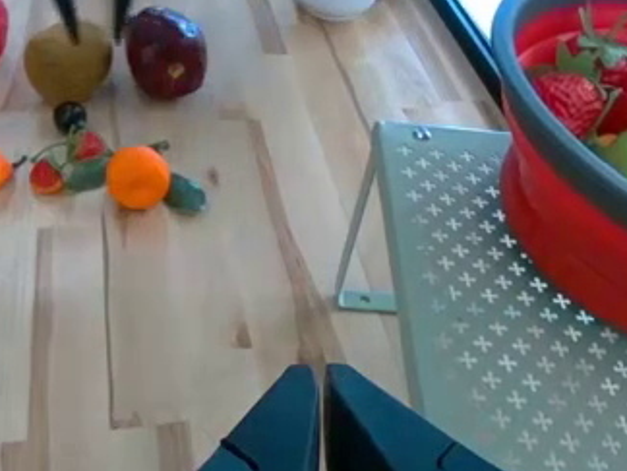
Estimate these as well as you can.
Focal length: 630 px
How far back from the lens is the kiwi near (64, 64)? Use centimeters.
47.8 cm.
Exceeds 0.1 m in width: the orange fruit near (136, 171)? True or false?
False.
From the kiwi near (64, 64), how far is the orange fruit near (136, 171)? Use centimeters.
12.5 cm.
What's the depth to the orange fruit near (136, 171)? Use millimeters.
425 mm.
